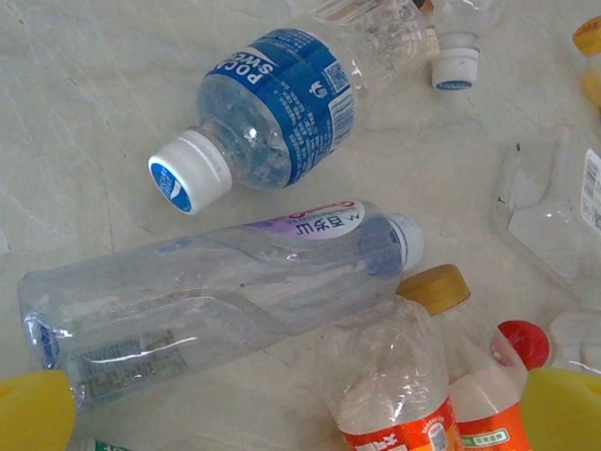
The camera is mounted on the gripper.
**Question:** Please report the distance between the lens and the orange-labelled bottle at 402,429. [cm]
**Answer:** about 19.9 cm

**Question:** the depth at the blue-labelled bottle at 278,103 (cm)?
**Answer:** about 18.0 cm

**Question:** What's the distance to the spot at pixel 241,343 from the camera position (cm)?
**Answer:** about 17.4 cm

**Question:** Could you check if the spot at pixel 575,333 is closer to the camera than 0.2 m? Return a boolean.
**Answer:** false

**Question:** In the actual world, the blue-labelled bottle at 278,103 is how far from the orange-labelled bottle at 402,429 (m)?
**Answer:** about 0.151 m

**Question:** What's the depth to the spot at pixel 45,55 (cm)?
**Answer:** about 19.8 cm

